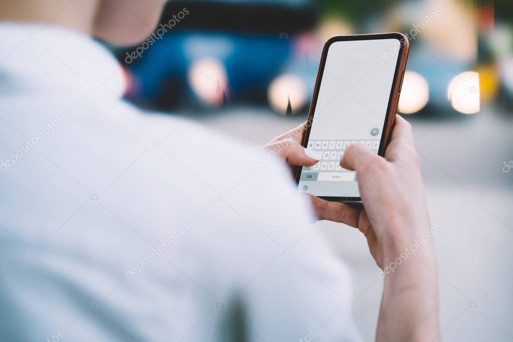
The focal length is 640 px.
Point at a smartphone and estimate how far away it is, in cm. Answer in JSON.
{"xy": [351, 108], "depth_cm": 54.4}
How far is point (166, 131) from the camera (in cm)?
35.6
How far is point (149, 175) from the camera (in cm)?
35.5
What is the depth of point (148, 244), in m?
0.351
